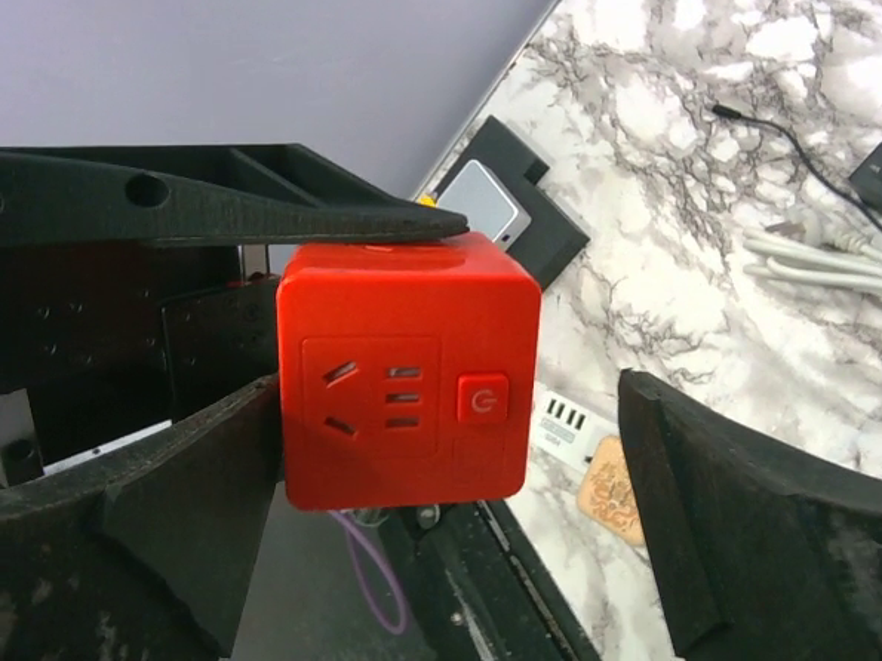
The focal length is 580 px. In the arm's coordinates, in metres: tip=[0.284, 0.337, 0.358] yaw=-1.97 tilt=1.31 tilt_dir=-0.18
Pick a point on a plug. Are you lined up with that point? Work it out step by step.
Plug: at (406, 341)
Where the gripper would land if lowered straight down: (456, 385)
Error right in the picture ≈ 0.007 m (measured in the arm's xy plane; from this camera angle, the point appears left of the landing spot)
Error up in the picture ≈ 0.004 m
Picture right, in the arm's axes = (cos(yaw), sin(yaw)) = (cos(-1.97), sin(-1.97)) = (-0.389, -0.921)
Picture up, in the arm's axes = (-sin(yaw), cos(yaw)) = (0.921, -0.389)
Move = error right × picture right + error up × picture up = 0.007 × (-0.389, -0.921) + 0.004 × (0.921, -0.389) = (0.001, -0.008) m
Goal = tip + move = (0.284, 0.337) + (0.001, -0.008) = (0.285, 0.329) m
Distance to move = √(0.001² + (-0.008)²) = 0.008 m
Lined up (within 0.02 m)? 0.008 < 0.02, so yes
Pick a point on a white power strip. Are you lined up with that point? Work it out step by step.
White power strip: at (568, 430)
Where the gripper would land if lowered straight down: (456, 385)
Error right in the picture ≈ -0.156 m (measured in the arm's xy plane; from this camera angle, the point appears right of the landing spot)
Error up in the picture ≈ 0.045 m (measured in the arm's xy plane; from this camera angle, the point appears below the landing spot)
Picture right, in the arm's axes = (cos(yaw), sin(yaw)) = (cos(-1.97), sin(-1.97)) = (-0.389, -0.921)
Picture up, in the arm's axes = (-sin(yaw), cos(yaw)) = (0.921, -0.389)
Move = error right × picture right + error up × picture up = -0.156 × (-0.389, -0.921) + 0.045 × (0.921, -0.389) = (0.102, 0.126) m
Goal = tip + move = (0.284, 0.337) + (0.102, 0.126) = (0.386, 0.463) m
Distance to move = √(0.102² + 0.126²) = 0.162 m
Lined up (within 0.02 m)? 0.162 ≥ 0.02, so no
